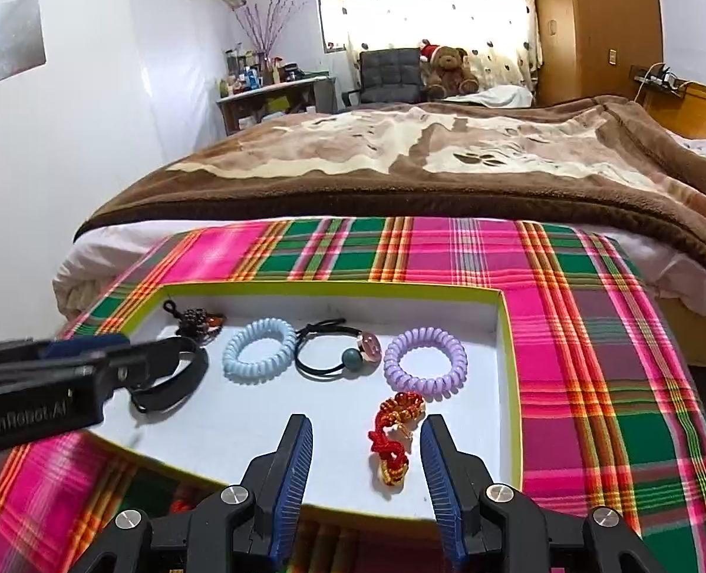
1. Of the spot at pixel (287, 512) and the spot at pixel (297, 122), which lies nearer to the camera?
[A] the spot at pixel (287, 512)
[B] the spot at pixel (297, 122)
A
2. Can you tell how far the spot at pixel (493, 314) is from the camera?
[A] 0.36 meters
[B] 0.22 meters
B
3. Which lies at the greater depth: the spot at pixel (434, 227) or the spot at pixel (209, 102)?
[A] the spot at pixel (434, 227)
[B] the spot at pixel (209, 102)
B
4. What is the depth value of the spot at pixel (60, 352)?
[A] 0.30 meters
[B] 0.07 meters
[C] 0.14 meters
[D] 0.03 meters
C
5. What's the distance to the spot at pixel (185, 482) from the camera position?
[A] 0.07 meters
[B] 0.16 meters
[C] 0.33 meters
B
6. Can you estimate how far the spot at pixel (287, 512) is from the spot at pixel (493, 314)?
[A] 0.89 meters
[B] 0.19 meters
[C] 0.41 meters
B
